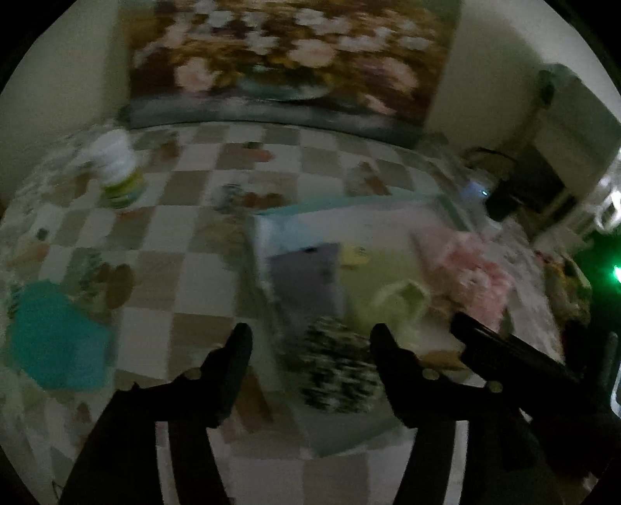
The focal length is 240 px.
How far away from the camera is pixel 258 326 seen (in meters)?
0.211

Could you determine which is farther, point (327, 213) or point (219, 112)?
point (219, 112)

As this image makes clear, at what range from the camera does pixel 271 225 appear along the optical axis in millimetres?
213

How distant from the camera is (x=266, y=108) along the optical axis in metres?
0.351

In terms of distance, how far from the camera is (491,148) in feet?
1.457

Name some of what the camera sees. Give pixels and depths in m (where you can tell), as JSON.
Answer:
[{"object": "teal cloth", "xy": [54, 342]}, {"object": "leopard-print cloth", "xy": [338, 370], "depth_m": 0.141}]

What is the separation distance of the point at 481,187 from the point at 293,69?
41.2 cm

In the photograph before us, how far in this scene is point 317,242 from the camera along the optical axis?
244 mm

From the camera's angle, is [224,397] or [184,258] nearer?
[224,397]

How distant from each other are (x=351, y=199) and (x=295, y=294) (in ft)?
0.447

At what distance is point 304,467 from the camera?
0.503 feet

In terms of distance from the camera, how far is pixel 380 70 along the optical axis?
296 mm

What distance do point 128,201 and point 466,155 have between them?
71.7 centimetres

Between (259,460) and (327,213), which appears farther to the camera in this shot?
(327,213)

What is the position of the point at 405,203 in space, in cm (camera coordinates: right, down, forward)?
(13.5, -8.9, 30.9)

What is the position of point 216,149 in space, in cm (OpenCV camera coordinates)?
(-14.3, -18.0, 31.5)

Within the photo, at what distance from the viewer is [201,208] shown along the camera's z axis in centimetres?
26.1

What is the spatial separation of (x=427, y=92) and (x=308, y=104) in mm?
231
